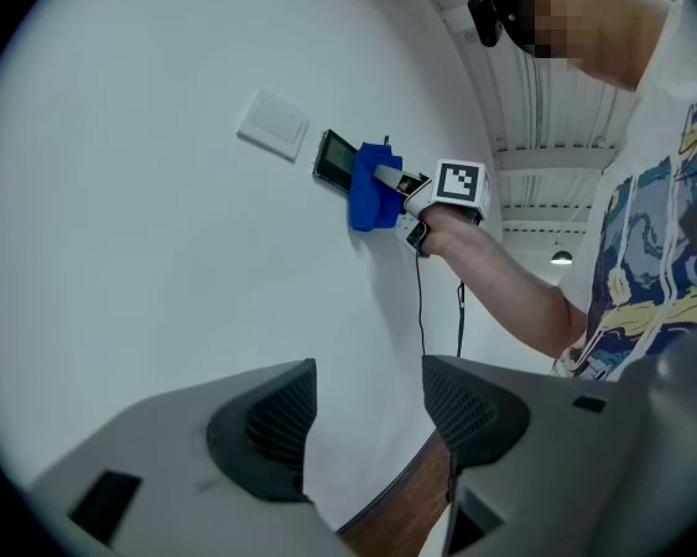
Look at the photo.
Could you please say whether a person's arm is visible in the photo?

Yes, it is.

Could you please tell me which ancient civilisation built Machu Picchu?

Machu Picchu was built by the Inca civilisation in the 15th century.

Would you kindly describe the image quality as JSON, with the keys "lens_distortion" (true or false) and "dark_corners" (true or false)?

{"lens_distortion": true, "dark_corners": true}

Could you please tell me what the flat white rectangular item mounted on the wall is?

A light switch plate

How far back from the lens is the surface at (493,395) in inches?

1.7 inches.

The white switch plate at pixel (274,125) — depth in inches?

8.0 inches.

